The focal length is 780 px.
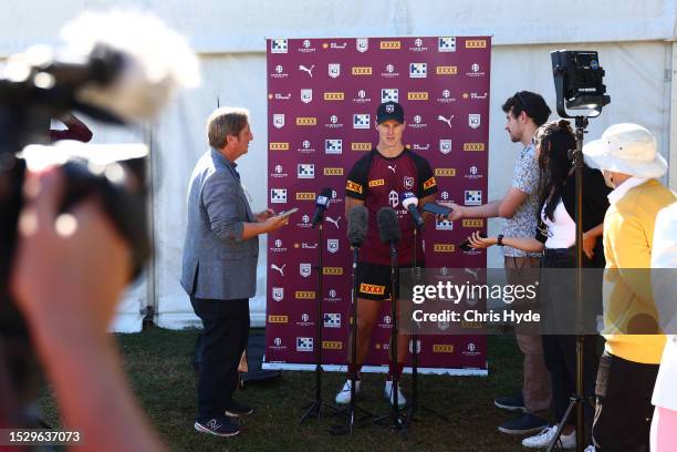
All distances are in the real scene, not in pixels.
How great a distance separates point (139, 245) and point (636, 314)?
2629 millimetres

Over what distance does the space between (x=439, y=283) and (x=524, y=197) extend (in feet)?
3.91

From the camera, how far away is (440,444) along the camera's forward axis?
4.36 m

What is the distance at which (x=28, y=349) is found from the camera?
0.79m

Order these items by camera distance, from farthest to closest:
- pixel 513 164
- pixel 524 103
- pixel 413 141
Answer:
pixel 513 164 → pixel 413 141 → pixel 524 103

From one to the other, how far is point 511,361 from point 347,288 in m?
1.46

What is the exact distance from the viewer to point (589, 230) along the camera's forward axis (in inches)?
160

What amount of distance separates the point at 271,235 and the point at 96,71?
4.93 metres

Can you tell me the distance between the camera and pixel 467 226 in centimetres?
561

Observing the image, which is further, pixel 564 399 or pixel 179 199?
pixel 179 199

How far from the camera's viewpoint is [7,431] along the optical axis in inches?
33.1

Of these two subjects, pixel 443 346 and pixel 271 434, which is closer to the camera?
pixel 271 434

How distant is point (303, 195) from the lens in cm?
565

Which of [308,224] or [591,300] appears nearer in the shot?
[591,300]

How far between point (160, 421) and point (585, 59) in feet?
10.4

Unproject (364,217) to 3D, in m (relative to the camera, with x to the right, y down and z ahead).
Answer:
(0.16, -0.05, 4.64)

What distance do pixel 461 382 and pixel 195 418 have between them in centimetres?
193

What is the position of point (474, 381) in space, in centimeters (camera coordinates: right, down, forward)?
(97, 111, 555)

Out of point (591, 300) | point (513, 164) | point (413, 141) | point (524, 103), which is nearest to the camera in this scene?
point (591, 300)

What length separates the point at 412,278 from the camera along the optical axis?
5.00m

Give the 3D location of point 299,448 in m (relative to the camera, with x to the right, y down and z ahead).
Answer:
(-0.22, 1.23, 4.31)

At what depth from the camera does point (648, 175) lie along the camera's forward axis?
308 cm

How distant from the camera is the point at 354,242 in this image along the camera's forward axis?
180 inches
